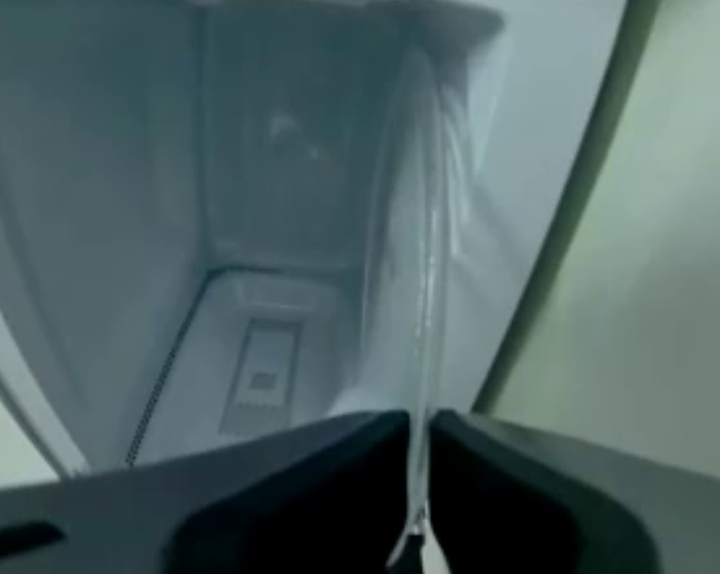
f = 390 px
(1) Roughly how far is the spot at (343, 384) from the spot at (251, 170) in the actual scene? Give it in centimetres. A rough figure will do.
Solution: About 21 cm.
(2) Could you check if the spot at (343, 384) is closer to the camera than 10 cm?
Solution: No.
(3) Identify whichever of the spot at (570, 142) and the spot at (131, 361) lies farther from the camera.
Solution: The spot at (131, 361).
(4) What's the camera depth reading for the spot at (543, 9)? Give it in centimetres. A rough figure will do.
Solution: About 7 cm.
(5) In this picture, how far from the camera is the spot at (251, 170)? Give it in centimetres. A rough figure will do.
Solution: About 36 cm.
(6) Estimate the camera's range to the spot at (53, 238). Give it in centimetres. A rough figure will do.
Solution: About 18 cm.
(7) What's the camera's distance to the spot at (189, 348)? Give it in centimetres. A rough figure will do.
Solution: About 35 cm.
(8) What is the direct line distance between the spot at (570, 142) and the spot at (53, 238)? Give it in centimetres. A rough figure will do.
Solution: About 23 cm.
